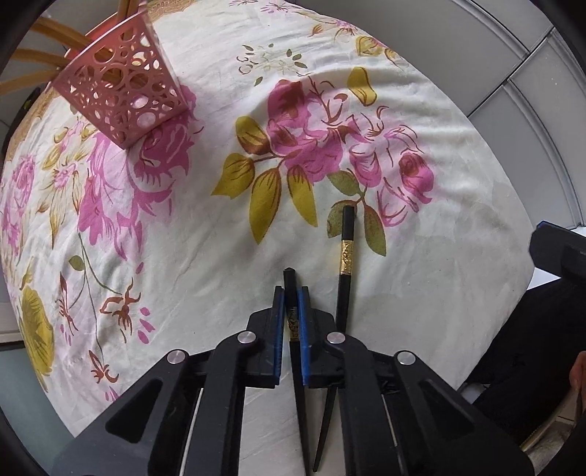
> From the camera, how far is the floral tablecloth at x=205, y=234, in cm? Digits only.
13
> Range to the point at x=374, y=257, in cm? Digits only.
13
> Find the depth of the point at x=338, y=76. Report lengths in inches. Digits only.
6
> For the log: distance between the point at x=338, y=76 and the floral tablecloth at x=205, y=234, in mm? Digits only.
161
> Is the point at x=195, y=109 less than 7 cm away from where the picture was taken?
No
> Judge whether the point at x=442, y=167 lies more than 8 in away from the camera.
No
